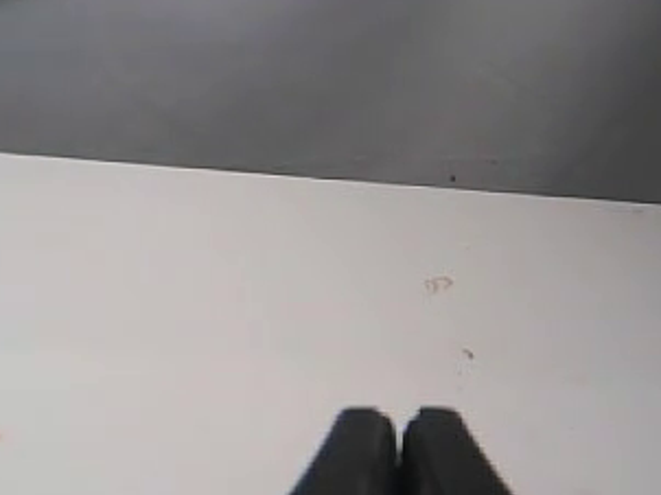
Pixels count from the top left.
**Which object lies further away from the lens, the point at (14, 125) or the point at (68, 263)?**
The point at (14, 125).

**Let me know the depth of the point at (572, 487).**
44.1 cm.

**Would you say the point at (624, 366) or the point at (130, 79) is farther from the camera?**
The point at (130, 79).

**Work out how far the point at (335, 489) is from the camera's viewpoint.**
9.6 cm.

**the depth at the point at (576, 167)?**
94.9 cm.

